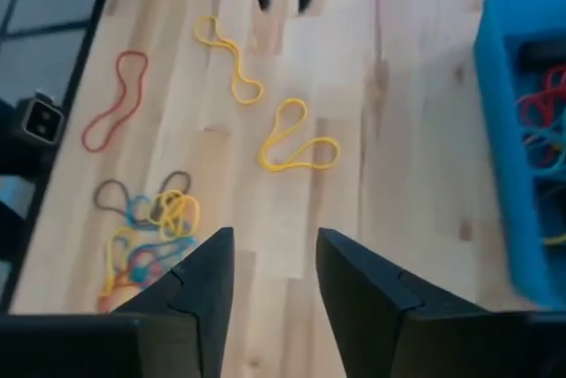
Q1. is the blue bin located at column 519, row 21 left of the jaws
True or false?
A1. False.

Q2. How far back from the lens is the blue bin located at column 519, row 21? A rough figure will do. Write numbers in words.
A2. Twenty-nine centimetres.

